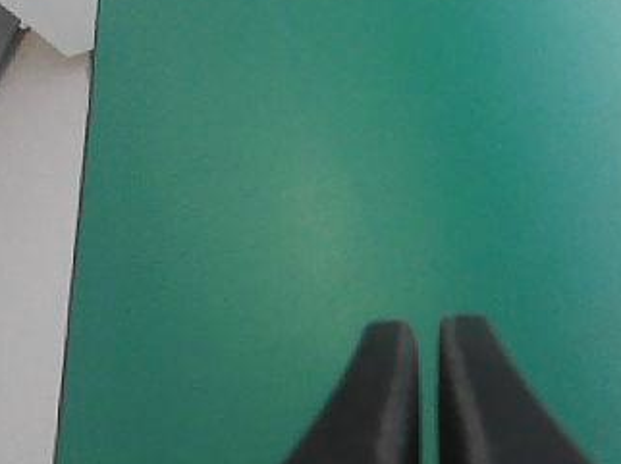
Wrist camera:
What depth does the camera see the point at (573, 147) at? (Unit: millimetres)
I'd estimate 483 mm.
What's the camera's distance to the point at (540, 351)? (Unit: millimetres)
About 452 mm from the camera.
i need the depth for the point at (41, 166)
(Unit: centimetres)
The camera is 171.5 cm from the point at (41, 166).
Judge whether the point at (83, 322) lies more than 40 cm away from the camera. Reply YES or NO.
YES
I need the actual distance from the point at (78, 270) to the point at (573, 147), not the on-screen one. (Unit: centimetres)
approx 30.2 cm
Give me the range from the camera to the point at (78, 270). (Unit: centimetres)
Maybe 59.5 cm.
